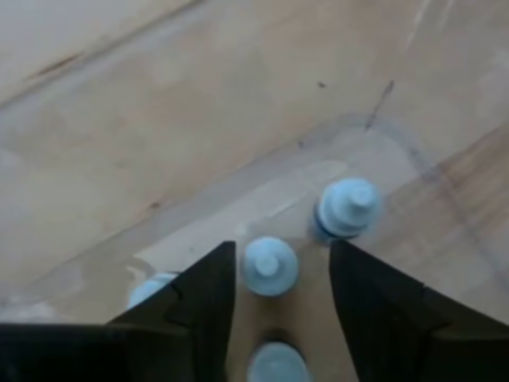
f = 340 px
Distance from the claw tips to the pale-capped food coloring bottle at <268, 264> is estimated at 0.7 cm.
